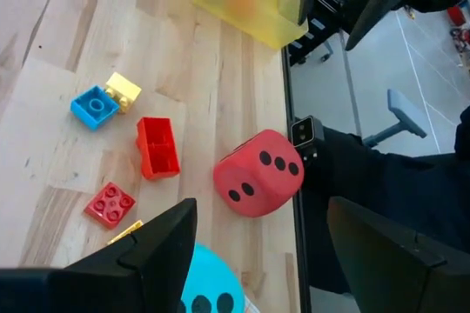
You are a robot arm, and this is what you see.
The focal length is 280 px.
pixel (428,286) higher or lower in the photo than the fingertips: Lower
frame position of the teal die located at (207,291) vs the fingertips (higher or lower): Lower
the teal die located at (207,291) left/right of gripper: Left
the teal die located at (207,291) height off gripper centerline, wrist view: 12.3 cm down
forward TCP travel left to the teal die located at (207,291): 8.1 cm
